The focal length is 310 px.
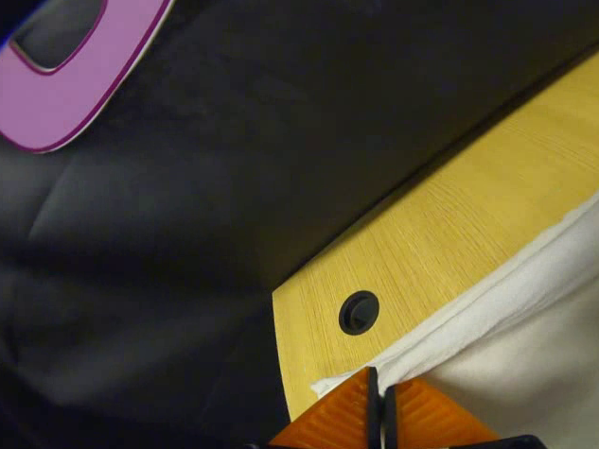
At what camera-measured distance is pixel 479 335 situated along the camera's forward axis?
11.9 cm

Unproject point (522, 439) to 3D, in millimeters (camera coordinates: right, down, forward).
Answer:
(58, 71, 47)

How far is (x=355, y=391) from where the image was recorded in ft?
0.356

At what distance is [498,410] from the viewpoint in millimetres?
98

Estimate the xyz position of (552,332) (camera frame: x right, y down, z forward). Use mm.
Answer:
(120, 62, 101)

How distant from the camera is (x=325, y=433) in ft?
0.268

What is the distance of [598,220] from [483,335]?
9.0cm

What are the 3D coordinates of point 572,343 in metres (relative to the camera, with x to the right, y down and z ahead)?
(0.127, 0.067, 0.090)

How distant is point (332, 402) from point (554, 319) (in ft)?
0.383

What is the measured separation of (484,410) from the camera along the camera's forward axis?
0.337 feet

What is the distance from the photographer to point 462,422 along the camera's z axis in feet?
0.240

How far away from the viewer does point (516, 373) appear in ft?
0.338

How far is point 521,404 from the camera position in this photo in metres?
0.091

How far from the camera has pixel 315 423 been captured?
3.47 inches

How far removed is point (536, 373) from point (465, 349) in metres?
0.042
